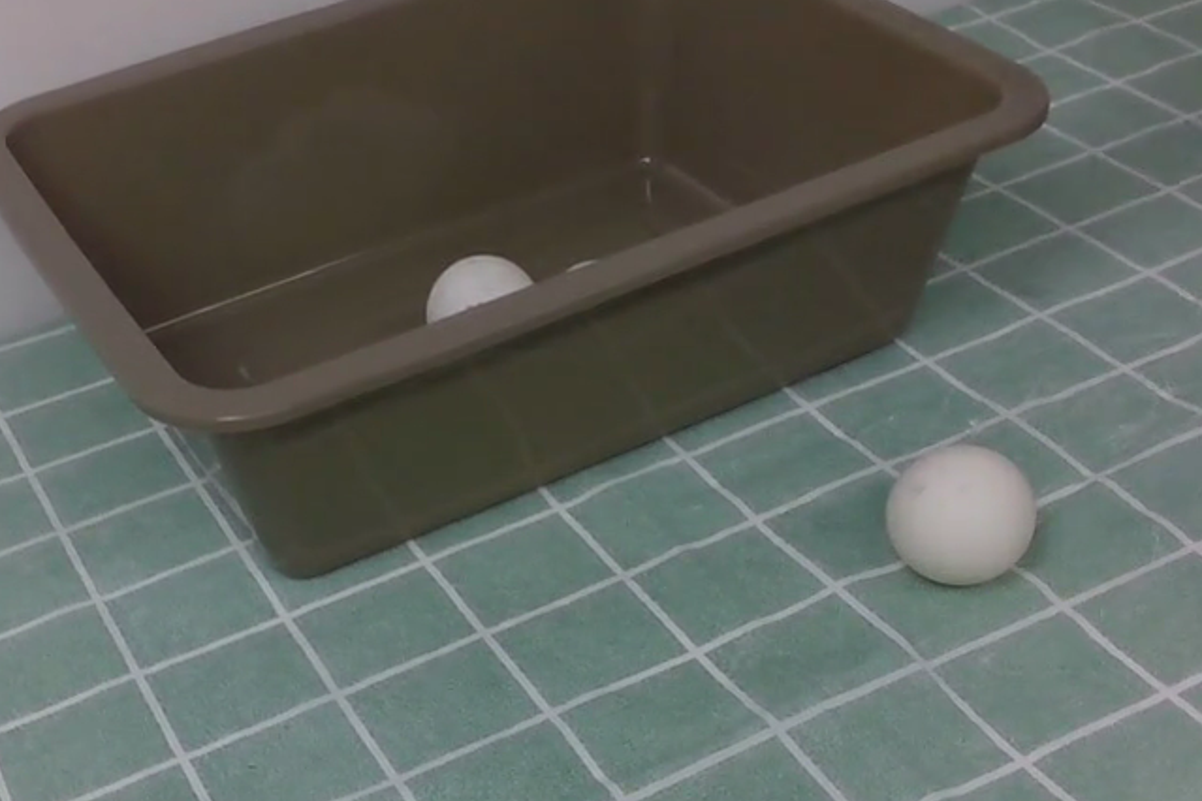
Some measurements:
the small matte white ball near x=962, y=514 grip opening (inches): 1.6
